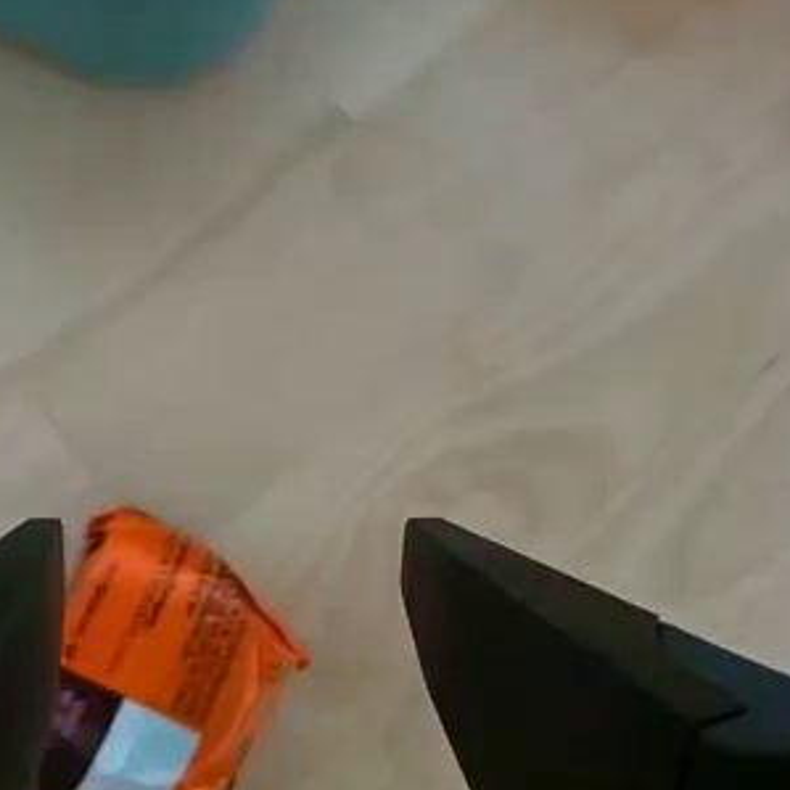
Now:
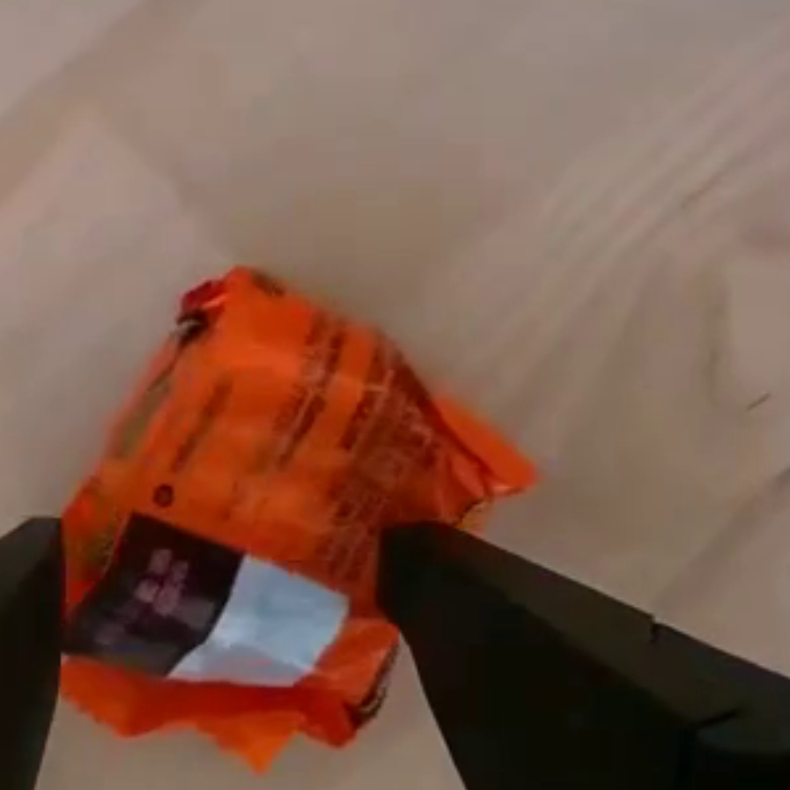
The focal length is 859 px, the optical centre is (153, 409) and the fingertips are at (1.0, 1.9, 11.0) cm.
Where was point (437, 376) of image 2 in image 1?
[245, 579]
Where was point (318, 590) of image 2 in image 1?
[176, 727]
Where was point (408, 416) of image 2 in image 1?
[228, 605]
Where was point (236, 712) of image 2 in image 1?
out of view
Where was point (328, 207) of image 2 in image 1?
[173, 470]
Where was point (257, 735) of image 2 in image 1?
out of view
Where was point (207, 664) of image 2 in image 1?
out of view
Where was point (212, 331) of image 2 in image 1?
[104, 545]
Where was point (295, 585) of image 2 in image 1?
[160, 722]
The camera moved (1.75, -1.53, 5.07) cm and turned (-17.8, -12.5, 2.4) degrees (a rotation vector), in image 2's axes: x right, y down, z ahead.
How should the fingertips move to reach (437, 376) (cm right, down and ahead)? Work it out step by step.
In image 1: (245, 579)
Lens distortion: small
Corrected for the turn = (245, 579) rotated by (17.8, 12.5, -2.4) degrees = (443, 302)
Disparity in y = 302 - 376 = -74 px
Pixels from centre = 302 - 409 = -107 px
Depth = (focal length · move down - pixels from centre · move ahead) / disparity = (859 · (-1.53) - (-107) · 5.07) / (-74) = (-1314.27 - (-542.49)) / (-74) = -771.78 / (-74) = 10.4 cm
Right of the camera = (x - centre x) · depth / focal length = (437 - 153) · 10.4 / 859 = 3.4 cm
Down from the camera = (y - centre y) · depth / focal length = (376 - 409) · 10.4 / 859 = -0.4 cm
Offset = (right, down, depth) - fingertips = (3.4, -0.4, 10.4) - (1.0, 1.9, 11.0) = (2.4, -2.3, -0.6) cm
Between the fingers? no
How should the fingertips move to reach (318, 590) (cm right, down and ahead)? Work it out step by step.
In image 1: (176, 727)
Lens distortion: small
Corrected for the turn = (176, 727) rotated by (17.8, 12.5, -2.4) degrees = (369, 446)
Disparity in y = 446 - 590 = -144 px
Pixels from centre = 446 - 409 = 37 px
Depth = (focal length · move down - pixels from centre · move ahead) / disparity = (859 · (-1.53) - 37 · 5.07) / (-144) = (-1314.27 - 187.59) / (-144) = -1501.86 / (-144) = 10.4 cm
Right of the camera = (x - centre x) · depth / focal length = (318 - 153) · 10.4 / 859 = 2.0 cm
Down from the camera = (y - centre y) · depth / focal length = (590 - 409) · 10.4 / 859 = 2.2 cm
Offset = (right, down, depth) - fingertips = (2.0, 2.2, 10.4) - (1.0, 1.9, 11.0) = (1.0, 0.3, -0.6) cm
Between the fingers? yes
